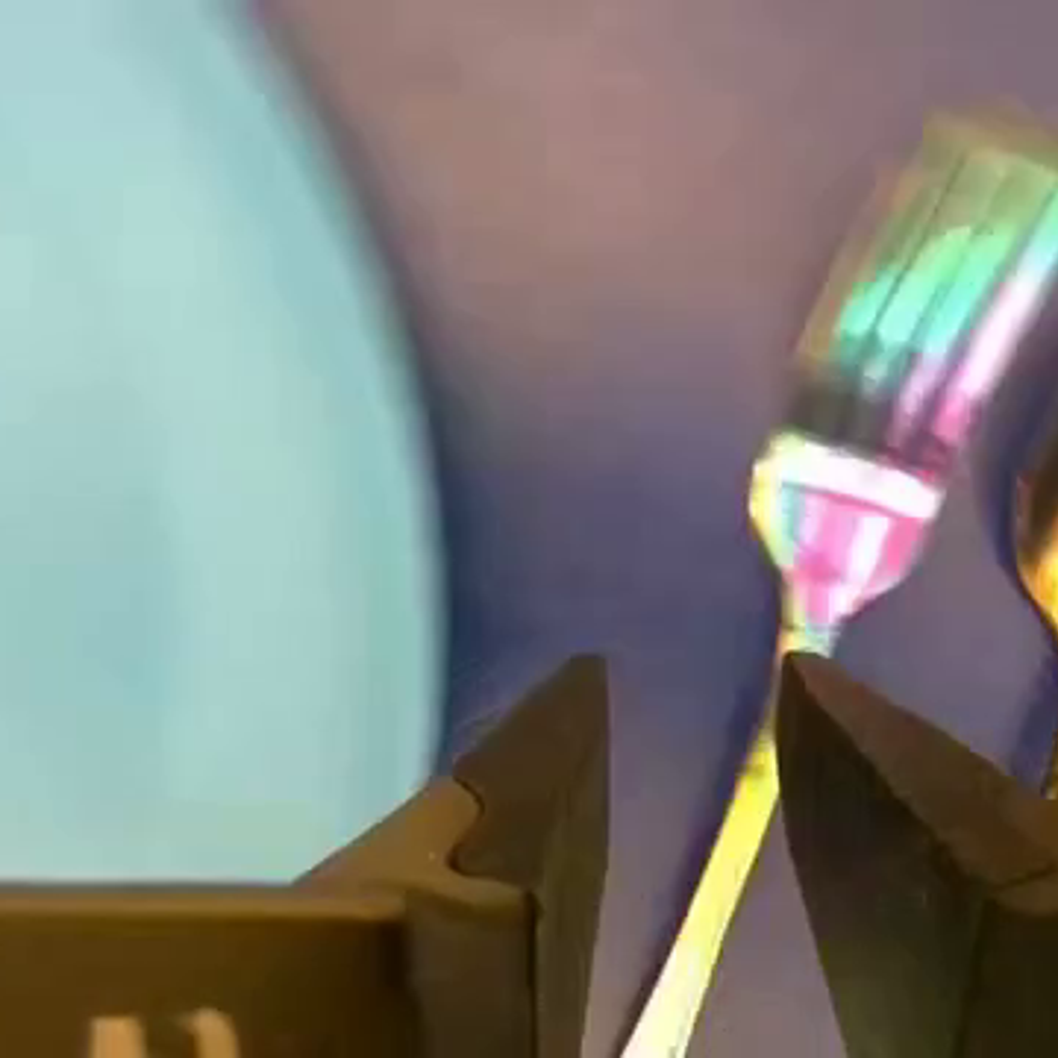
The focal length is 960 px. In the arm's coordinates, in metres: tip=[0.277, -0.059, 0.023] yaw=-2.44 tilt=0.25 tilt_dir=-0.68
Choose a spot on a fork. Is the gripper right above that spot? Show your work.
Fork: at (921, 324)
Spot straight below the gripper: (681, 636)
Error right in the picture ≈ 0.033 m
Error up in the picture ≈ 0.045 m
Picture right, in the arm's axes = (cos(yaw), sin(yaw)) = (cos(-2.44), sin(-2.44)) = (-0.764, -0.645)
Picture up, in the arm's axes = (-sin(yaw), cos(yaw)) = (0.645, -0.764)
Move = error right × picture right + error up × picture up = 0.033 × (-0.764, -0.645) + 0.045 × (0.645, -0.764) = (0.004, -0.056) m
New position = tip + move = (0.277, -0.059) + (0.004, -0.056) = (0.281, -0.115) m
Length of the move = √(0.004² + (-0.056)²) = 0.056 m
Lined up (within 0.02 m)? 0.056 ≥ 0.02, so no
